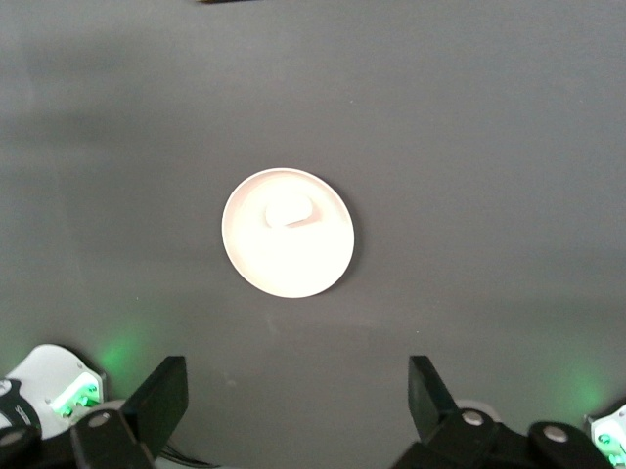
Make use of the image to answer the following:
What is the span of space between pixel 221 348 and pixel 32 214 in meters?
0.390

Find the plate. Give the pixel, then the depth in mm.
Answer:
(294, 258), 568 mm

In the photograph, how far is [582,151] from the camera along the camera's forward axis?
0.472 meters

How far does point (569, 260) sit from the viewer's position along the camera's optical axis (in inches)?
20.24

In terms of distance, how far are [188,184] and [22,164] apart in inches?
11.29

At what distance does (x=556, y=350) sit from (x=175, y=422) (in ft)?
1.940

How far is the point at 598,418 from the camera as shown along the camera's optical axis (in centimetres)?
57.4

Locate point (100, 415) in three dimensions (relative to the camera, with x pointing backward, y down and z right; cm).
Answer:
(-10.9, 5.2, -6.3)

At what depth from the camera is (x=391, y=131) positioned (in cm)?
50.1

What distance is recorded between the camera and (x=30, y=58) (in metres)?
0.550

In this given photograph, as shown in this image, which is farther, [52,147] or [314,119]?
[52,147]

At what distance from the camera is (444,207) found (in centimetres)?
52.0

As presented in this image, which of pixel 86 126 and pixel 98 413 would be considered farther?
pixel 86 126

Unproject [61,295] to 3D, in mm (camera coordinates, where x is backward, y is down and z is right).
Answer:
(-671, 107, -455)

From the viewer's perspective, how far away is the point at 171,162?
0.564 m

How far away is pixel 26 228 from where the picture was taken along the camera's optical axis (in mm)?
640

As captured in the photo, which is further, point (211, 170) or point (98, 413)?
point (211, 170)

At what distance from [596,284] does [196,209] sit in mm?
584
